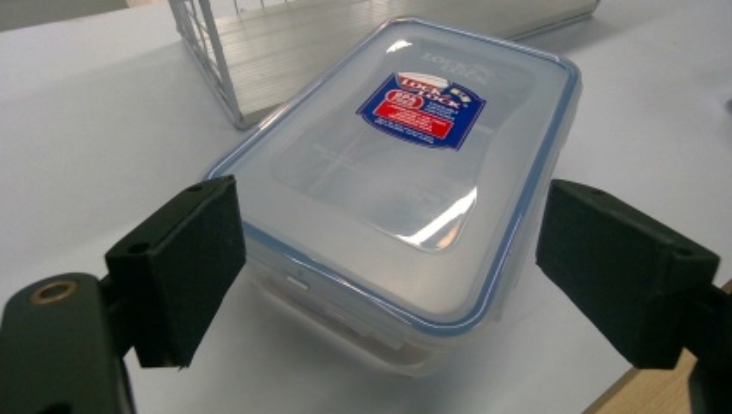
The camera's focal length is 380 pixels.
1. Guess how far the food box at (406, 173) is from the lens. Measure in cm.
15.7 centimeters.
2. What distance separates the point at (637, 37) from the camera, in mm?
379 millimeters.
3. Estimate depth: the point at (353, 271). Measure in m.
0.129 meters.
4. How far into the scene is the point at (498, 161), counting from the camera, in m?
0.163 meters.
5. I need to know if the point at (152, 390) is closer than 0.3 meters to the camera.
Yes.
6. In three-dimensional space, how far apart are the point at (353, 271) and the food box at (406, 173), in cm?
5.1 centimeters.
